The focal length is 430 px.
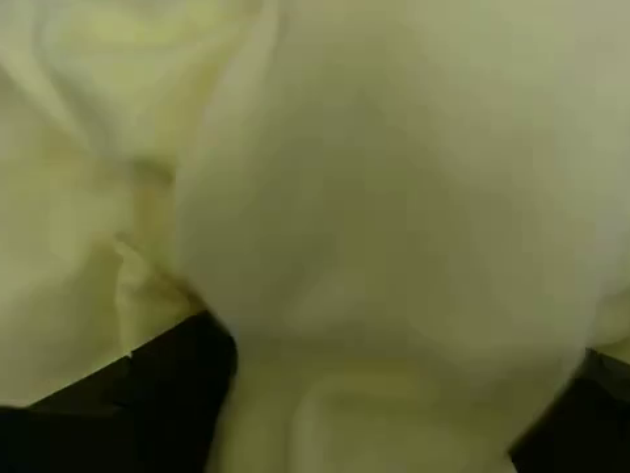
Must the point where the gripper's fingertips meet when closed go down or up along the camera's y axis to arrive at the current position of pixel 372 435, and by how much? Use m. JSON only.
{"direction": "down", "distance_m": 0.021}

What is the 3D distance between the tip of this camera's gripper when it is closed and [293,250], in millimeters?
28

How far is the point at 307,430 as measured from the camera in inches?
3.49

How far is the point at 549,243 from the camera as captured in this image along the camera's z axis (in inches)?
3.50

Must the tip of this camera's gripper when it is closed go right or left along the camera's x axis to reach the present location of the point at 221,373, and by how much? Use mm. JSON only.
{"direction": "left", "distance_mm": 28}

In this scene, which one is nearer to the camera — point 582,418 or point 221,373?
point 582,418

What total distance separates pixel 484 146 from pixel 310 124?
0.04 m

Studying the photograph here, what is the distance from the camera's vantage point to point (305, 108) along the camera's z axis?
91mm

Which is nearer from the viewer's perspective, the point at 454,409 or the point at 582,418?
the point at 582,418

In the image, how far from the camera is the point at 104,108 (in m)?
0.10

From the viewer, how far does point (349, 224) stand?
0.09m

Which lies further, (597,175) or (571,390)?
(597,175)

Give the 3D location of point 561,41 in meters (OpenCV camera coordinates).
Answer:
(0.052, -0.042, 0.092)

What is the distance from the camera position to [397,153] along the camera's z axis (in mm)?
89

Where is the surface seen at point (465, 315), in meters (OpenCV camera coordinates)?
(0.031, 0.016, 0.088)

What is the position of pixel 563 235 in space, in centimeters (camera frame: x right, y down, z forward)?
(5.2, 0.0, 8.9)

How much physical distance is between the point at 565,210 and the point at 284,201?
5.9cm

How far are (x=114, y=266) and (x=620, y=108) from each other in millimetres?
119

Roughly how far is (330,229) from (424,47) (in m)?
0.04

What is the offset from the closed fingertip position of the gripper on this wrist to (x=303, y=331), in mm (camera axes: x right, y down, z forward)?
(-10, 0, -19)

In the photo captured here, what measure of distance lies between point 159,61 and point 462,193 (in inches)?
2.94

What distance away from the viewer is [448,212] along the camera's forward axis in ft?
0.29

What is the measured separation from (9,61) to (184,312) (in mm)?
75

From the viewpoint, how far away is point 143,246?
3.91 inches

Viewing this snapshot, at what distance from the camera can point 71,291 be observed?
10.2 cm
